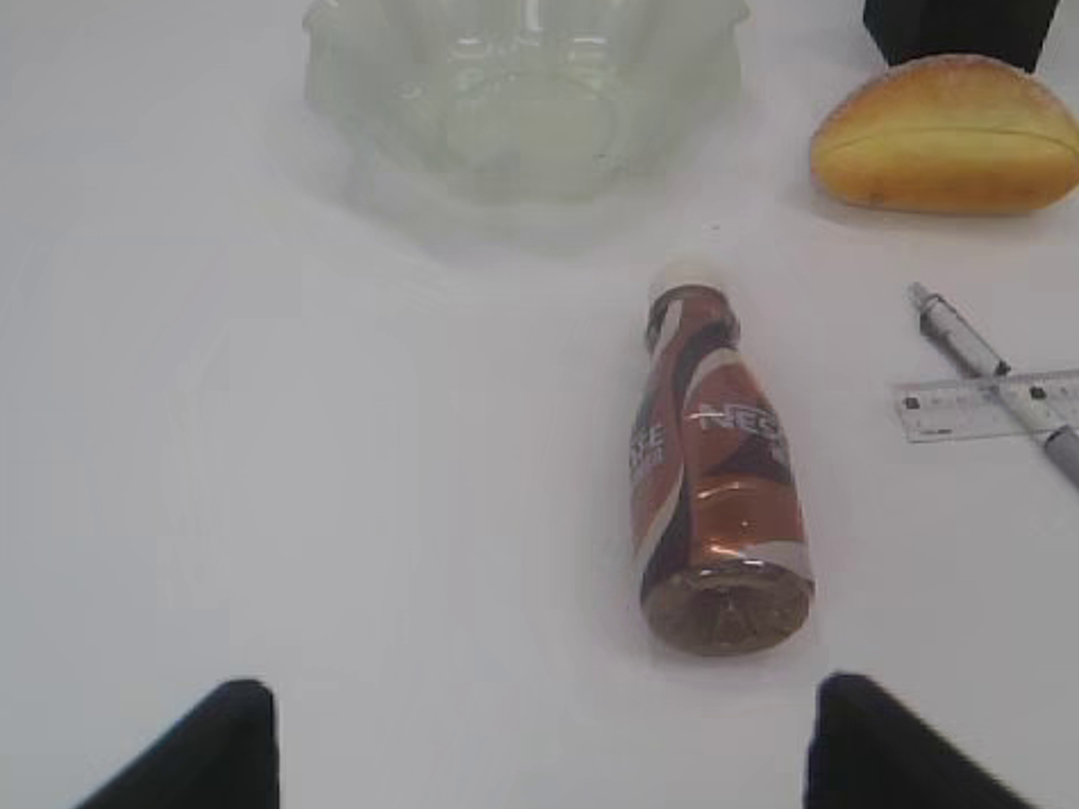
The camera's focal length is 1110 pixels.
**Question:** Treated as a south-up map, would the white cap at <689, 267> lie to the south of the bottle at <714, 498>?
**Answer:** Yes.

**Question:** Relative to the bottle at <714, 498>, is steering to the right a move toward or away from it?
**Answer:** Toward.

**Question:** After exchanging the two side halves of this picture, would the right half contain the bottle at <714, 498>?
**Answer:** No.

